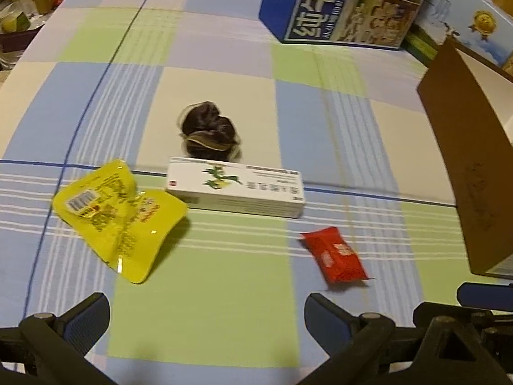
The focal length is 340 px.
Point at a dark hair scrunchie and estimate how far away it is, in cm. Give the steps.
Pixel: (209, 131)
Edge pixels: (181, 140), (235, 127)
Apparent size = √((235 - 181)² + (140 - 127)²) = 56 px
True size ≈ 5.5 cm
Depth = focal length · true size / apparent size = 340 · 5.5 / 56 = 33.4 cm
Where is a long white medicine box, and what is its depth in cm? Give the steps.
Pixel: (236, 192)
Edge pixels: (165, 179), (304, 197)
Apparent size = √((304 - 165)² + (197 - 179)²) = 140 px
True size ≈ 12.6 cm
Depth = focal length · true size / apparent size = 340 · 12.6 / 140 = 30.6 cm
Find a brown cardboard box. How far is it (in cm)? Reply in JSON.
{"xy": [485, 181], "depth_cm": 30.3}
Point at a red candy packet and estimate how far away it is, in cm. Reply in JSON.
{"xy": [337, 256], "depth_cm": 27.0}
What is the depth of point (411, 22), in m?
0.480
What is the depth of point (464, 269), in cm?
31.0
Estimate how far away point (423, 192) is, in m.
0.359
